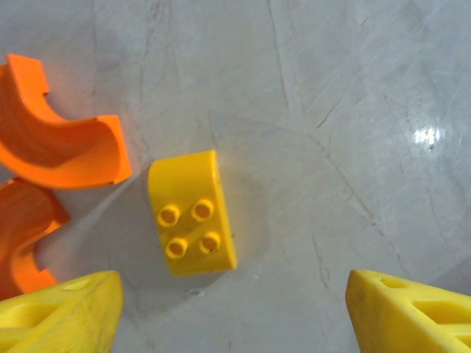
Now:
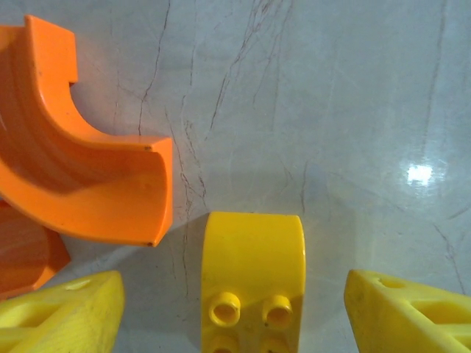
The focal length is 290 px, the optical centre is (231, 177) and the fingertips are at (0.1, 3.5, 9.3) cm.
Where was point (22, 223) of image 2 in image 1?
[28, 193]
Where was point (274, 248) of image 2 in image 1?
[194, 171]
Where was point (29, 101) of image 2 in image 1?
[19, 110]
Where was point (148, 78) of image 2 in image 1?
[93, 79]
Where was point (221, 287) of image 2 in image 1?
[163, 202]
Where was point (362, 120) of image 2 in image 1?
[236, 73]
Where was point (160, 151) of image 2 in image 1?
[106, 121]
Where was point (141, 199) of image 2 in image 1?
[103, 157]
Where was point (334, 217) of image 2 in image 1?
[238, 145]
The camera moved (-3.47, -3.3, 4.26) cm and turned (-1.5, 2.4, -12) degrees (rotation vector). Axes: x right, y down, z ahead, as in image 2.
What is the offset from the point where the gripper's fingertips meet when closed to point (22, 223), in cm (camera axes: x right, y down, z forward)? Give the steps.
Match in image 1: (28, 193)
Lens distortion: small
With the camera's turn undone = (28, 193) rotated by (1.5, -2.4, 12) degrees = (11, 141)
Shift in y = 141 - 223 = -82 px
Pixels from centre = 141 - 177 = -36 px
Depth = (focal length * move down - pixels from centre * move ahead) / shift = (290 * (-3.3) - (-36) * 4.26) / (-82) = (-957 - (-153.36)) / (-82) = -803.64 / (-82) = 9.8 cm
Right of the camera = (x - centre x) * depth / focal length = (22 - 231) * 9.8 / 290 = -7.1 cm
Down from the camera = (y - centre y) * depth / focal length = (223 - 177) * 9.8 / 290 = 1.6 cm
From the fingertips = (right, down, depth) - fingertips = (-7.1, 1.6, 9.8) - (0.1, 3.5, 9.3) = (-7.2, -1.9, 0.5) cm
Between the fingers? no
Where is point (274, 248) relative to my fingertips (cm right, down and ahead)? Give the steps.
Match in image 1: (194, 171)
Lens distortion: small
With the camera's turn undone = (194, 171) rotated by (1.5, -2.4, 12) degrees = (184, 154)
Shift in y = 154 - 248 = -94 px
Pixels from centre = 154 - 177 = -23 px
Depth = (focal length * move down - pixels from centre * move ahead) / shift = (290 * (-3.3) - (-23) * 4.26) / (-94) = (-957 - (-97.98)) / (-94) = -859.02 / (-94) = 9.1 cm
Right of the camera = (x - centre x) * depth / focal length = (274 - 231) * 9.1 / 290 = 1.3 cm
Down from the camera = (y - centre y) * depth / focal length = (248 - 177) * 9.1 / 290 = 2.2 cm
From the fingertips = (right, down, depth) - fingertips = (1.3, 2.2, 9.1) - (0.1, 3.5, 9.3) = (1.2, -1.3, -0.2) cm
Between the fingers? maybe
